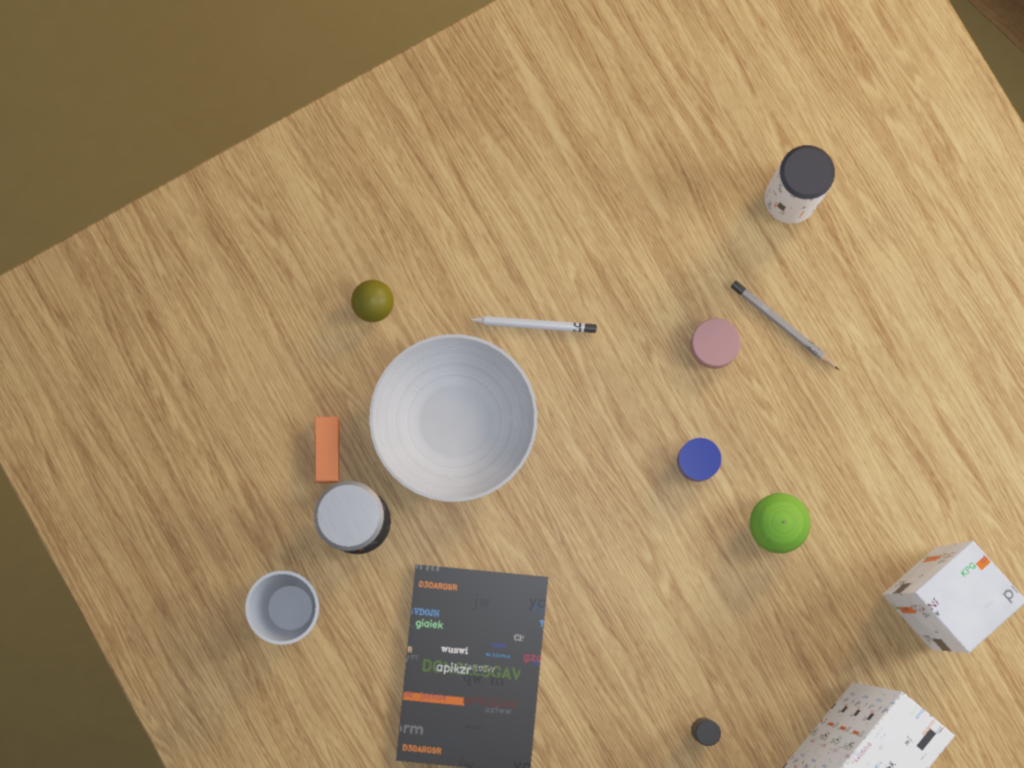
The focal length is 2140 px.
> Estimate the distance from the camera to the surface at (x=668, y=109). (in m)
2.18
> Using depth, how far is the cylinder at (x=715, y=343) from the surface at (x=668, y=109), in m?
0.25
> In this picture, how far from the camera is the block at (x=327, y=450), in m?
2.12
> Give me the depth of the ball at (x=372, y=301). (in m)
2.11
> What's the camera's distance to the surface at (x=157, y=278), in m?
2.16
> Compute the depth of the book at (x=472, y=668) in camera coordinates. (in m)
2.11
